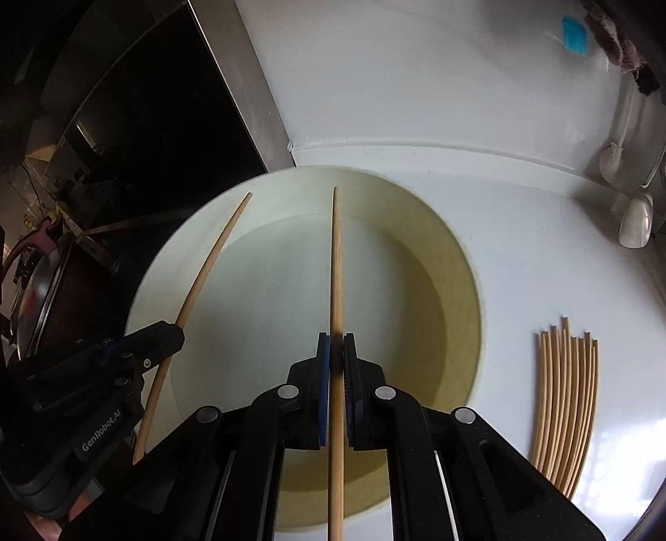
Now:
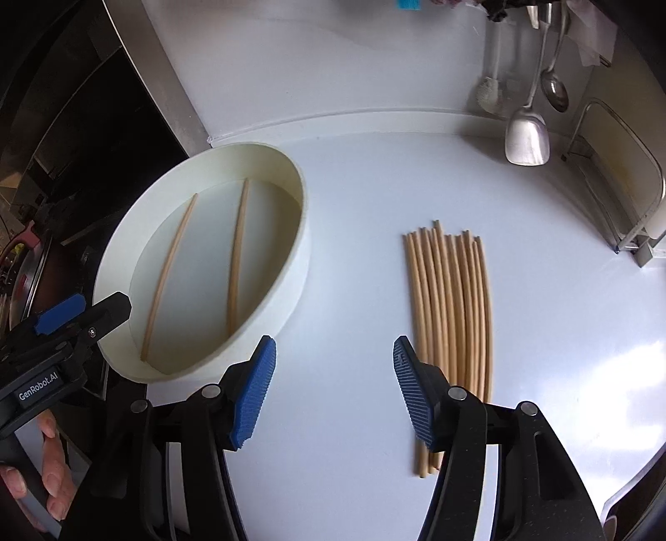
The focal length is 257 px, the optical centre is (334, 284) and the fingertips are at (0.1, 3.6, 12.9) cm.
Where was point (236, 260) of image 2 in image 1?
[337, 325]
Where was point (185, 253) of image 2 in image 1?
[258, 295]
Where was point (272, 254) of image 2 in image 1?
[392, 331]
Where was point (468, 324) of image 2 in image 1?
[574, 443]
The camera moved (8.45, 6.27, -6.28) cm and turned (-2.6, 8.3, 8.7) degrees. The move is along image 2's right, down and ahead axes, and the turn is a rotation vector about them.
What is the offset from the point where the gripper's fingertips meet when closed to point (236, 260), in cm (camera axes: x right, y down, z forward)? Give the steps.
Same point in image 1: (337, 325)
Lens distortion: too large to triangulate
Depth by eye ≈ 25.1 cm
Right of the camera ≈ -10.1 cm
Down from the camera ≈ -2.5 cm
From the fingertips = (right, down, depth) - fingertips = (-10.1, -2.5, 25.1) - (0.1, 3.6, 12.9) = (-10.2, -6.1, 12.2) cm
If I closed now, would that point be between the fingertips? no
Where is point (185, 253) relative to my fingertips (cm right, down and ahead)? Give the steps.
Same point in image 1: (258, 295)
Lens distortion: too large to triangulate
Depth by eye ≈ 27.3 cm
Right of the camera ≈ -18.2 cm
Down from the camera ≈ -3.8 cm
From the fingertips = (right, down, depth) - fingertips = (-18.2, -3.8, 27.3) - (0.1, 3.6, 12.9) = (-18.3, -7.4, 14.4) cm
If I closed now, would that point be between the fingertips? no
